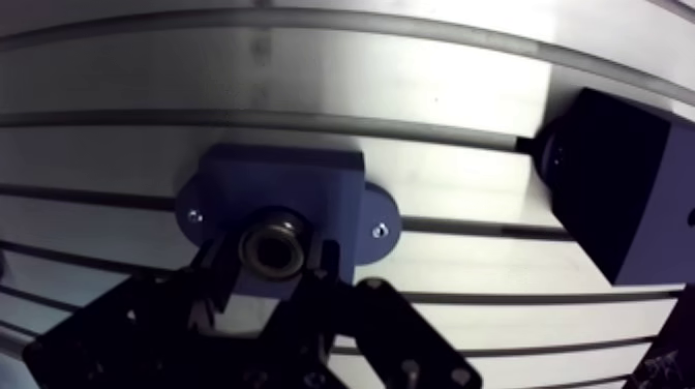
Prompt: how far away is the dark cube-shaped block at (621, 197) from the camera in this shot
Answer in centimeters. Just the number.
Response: 14.0

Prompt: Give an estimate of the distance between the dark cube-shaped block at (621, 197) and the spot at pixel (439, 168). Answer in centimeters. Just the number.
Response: 9.1

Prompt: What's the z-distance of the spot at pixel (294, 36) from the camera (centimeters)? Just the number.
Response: 16.7

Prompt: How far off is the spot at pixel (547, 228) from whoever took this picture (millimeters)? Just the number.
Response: 216

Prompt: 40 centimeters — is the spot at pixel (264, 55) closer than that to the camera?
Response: yes

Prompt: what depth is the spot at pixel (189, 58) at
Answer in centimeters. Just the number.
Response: 17.1

